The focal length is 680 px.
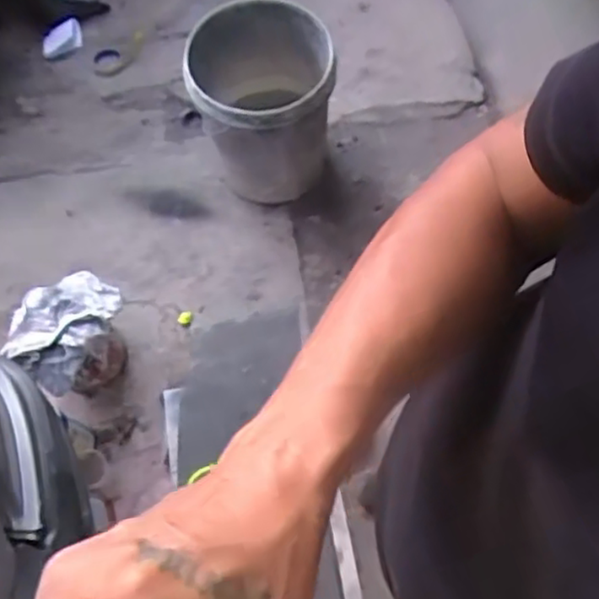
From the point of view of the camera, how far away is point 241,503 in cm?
24.4

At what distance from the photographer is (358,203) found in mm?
1540

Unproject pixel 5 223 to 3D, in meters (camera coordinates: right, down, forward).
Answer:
(-0.703, -0.182, 1.635)

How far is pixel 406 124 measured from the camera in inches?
65.20

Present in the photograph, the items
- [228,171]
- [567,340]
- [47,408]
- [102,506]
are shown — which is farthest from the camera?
[228,171]

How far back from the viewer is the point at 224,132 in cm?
137.8

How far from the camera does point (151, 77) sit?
5.846 feet

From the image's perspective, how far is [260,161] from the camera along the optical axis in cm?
140.7

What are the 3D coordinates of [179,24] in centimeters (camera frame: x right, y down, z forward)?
(-35.2, -80.7, 199.9)

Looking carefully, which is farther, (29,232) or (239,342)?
(29,232)

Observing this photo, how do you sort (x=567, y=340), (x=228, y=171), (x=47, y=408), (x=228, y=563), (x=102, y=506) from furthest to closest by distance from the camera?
1. (x=228, y=171)
2. (x=102, y=506)
3. (x=47, y=408)
4. (x=567, y=340)
5. (x=228, y=563)

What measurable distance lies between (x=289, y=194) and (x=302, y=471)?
1.32 meters

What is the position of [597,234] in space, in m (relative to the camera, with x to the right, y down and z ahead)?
(0.123, -0.027, 0.276)

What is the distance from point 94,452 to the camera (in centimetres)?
130.9

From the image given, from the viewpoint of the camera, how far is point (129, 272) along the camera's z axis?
5.097ft

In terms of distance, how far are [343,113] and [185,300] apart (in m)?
0.61

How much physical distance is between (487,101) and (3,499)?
57.06 inches

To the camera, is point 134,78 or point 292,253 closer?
point 292,253

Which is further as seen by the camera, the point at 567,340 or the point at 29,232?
the point at 29,232

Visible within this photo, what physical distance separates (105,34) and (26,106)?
1.150 feet

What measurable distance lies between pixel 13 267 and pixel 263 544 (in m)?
1.56

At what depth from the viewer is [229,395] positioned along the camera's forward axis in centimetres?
107.2

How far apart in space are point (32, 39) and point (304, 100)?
904 mm
